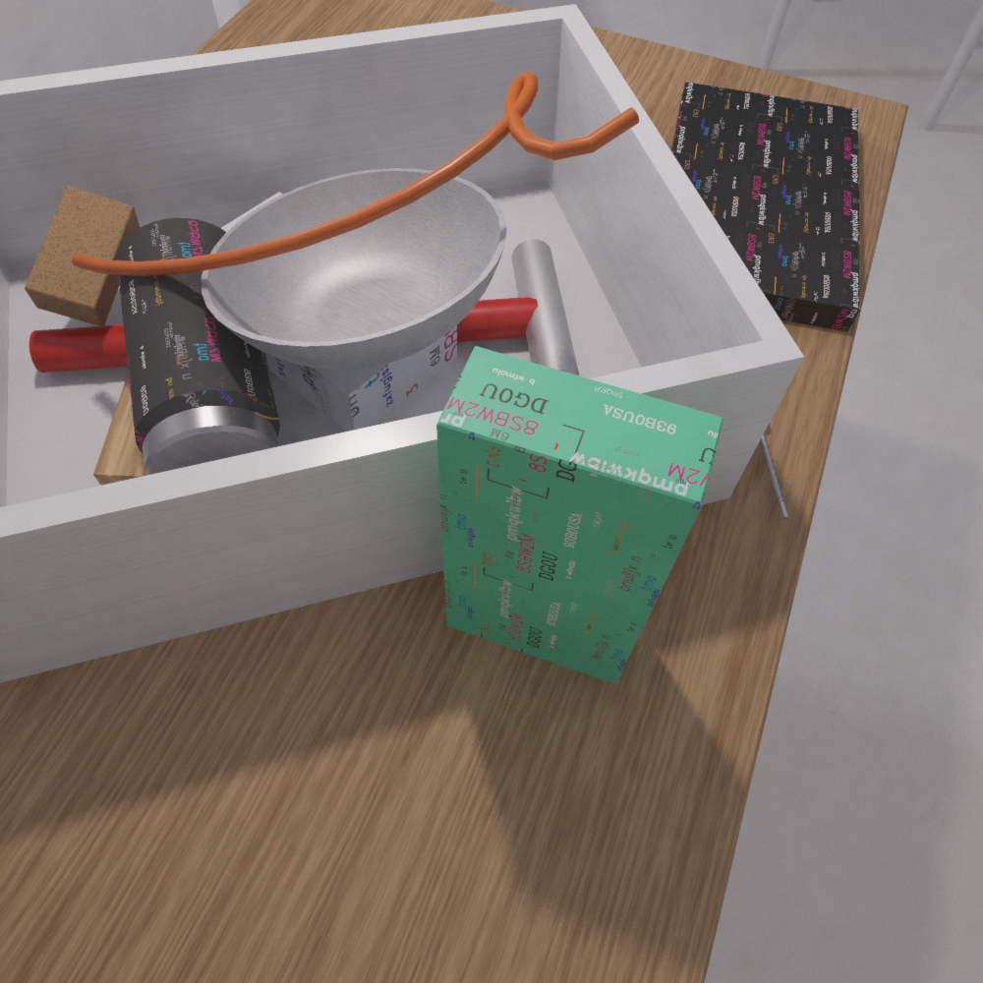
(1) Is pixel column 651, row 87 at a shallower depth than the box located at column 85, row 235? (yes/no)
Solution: no
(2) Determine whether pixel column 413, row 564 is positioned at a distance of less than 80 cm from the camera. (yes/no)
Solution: yes
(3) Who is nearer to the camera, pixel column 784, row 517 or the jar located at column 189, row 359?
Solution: Closer: the jar located at column 189, row 359
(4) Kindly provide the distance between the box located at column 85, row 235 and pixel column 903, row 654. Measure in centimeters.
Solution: Somewhere around 110.9 cm.
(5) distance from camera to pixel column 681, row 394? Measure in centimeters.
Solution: 35.6 cm from the camera.
